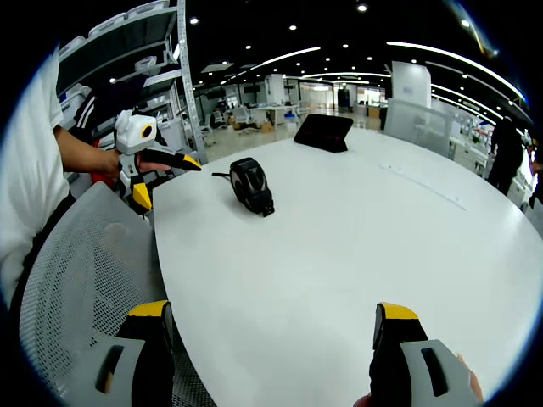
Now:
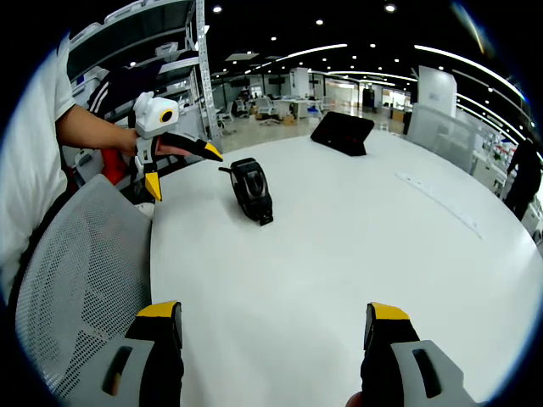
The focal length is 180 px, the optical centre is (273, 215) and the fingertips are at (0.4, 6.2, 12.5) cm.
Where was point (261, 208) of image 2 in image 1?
[263, 200]
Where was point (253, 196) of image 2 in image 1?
[255, 190]
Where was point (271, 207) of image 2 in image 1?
[272, 199]
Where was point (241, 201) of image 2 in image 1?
[243, 197]
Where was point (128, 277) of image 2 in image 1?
[139, 282]
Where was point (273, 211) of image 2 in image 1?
[274, 203]
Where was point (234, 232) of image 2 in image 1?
[238, 226]
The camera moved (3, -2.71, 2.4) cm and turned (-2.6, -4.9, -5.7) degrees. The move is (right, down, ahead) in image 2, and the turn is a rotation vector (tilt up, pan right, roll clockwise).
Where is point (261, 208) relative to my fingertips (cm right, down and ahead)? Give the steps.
In image 1: (263, 200)
Lens distortion: small
Corrected for the turn = (263, 200) rotated by (2.6, 4.9, 5.7) degrees = (280, 192)
Shift in x = 280 − 261 = 19 px
Pixels from centre = 280 − 273 = 7 px
Depth = (focal length × move right − pixels from centre × move ahead) / shift = (180 × 3 − 7 × 2.4) / 19 = (540 − 16.8) / 19 = 523.2 / 19 = 27.5 cm
Right of the camera = (x − centre x) × depth / focal length = (261 − 273) × 27.5 / 180 = -1.8 cm
Down from the camera = (y − centre y) × depth / focal length = (208 − 215) × 27.5 / 180 = -1.1 cm
Offset = (right, down, depth) − fingertips = (-1.8, -1.1, 27.5) − (0.4, 6.2, 12.5) = (-2.2, -7.3, 15.0) cm
If I closed now, would that point be between the fingertips? no
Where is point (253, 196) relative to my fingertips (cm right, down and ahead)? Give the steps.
In image 1: (255, 190)
Lens distortion: small
Corrected for the turn = (255, 190) rotated by (2.6, 4.9, 5.7) degrees = (273, 181)
Shift in x = 273 − 253 = 20 px
Pixels from centre = 273 − 273 = 0 px
Depth = (focal length × move right − pixels from centre × move ahead) / shift = (180 × 3 − 0 × 2.4) / 20 = (540 − 0) / 20 = 540 / 20 = 27.0 cm
Right of the camera = (x − centre x) × depth / focal length = (253 − 273) × 27.0 / 180 = -3.0 cm
Down from the camera = (y − centre y) × depth / focal length = (196 − 215) × 27.0 / 180 = -2.9 cm
Offset = (right, down, depth) − fingertips = (-3.0, -2.9, 27.0) − (0.4, 6.2, 12.5) = (-3.4, -9.1, 14.5) cm
If I closed now, would that point be between the fingertips? no
